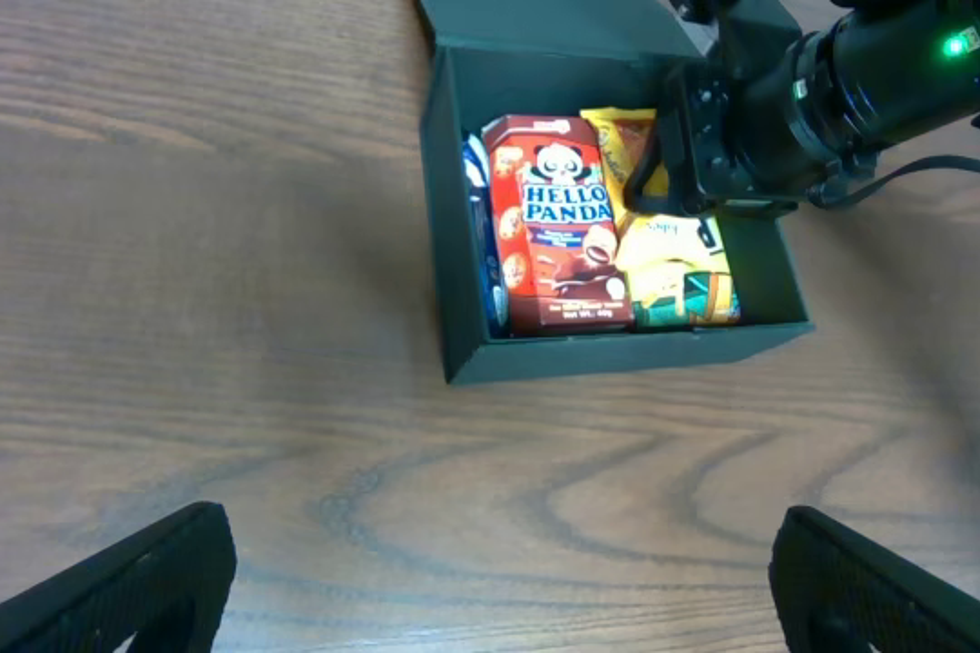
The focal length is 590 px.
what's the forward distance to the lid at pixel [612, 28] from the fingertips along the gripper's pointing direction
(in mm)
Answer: 373 mm
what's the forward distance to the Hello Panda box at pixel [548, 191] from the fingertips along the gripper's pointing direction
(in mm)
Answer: 287 mm
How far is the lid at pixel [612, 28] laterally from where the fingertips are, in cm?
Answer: right: 7.6 cm
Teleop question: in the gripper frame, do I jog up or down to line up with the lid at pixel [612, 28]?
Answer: up
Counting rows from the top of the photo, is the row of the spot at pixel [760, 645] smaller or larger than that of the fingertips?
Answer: larger
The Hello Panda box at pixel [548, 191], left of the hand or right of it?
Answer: right
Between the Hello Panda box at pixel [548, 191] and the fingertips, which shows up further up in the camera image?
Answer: the Hello Panda box at pixel [548, 191]
